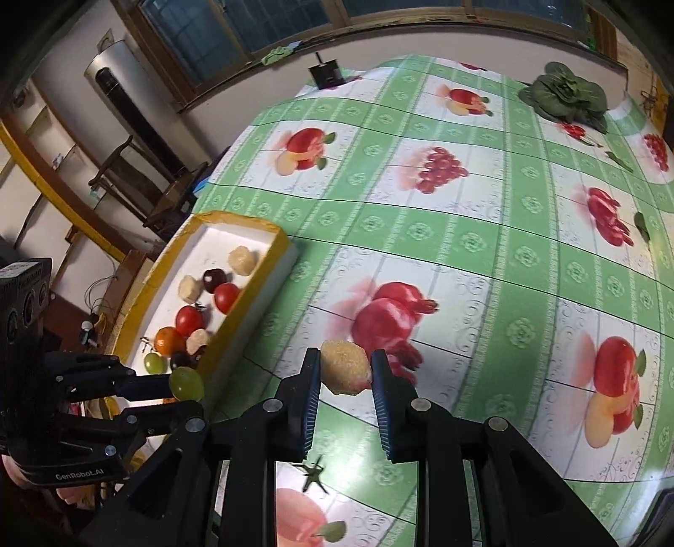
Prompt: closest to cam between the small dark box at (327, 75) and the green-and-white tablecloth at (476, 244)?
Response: In this photo, of the small dark box at (327, 75) and the green-and-white tablecloth at (476, 244), the one closer to the camera is the green-and-white tablecloth.

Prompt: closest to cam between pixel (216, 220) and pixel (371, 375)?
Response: In this photo, of pixel (216, 220) and pixel (371, 375), the one closer to the camera is pixel (371, 375).

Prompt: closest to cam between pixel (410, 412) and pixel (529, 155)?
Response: In this photo, of pixel (410, 412) and pixel (529, 155), the one closer to the camera is pixel (410, 412).

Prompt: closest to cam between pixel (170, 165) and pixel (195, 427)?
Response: In this photo, of pixel (170, 165) and pixel (195, 427), the one closer to the camera is pixel (195, 427).

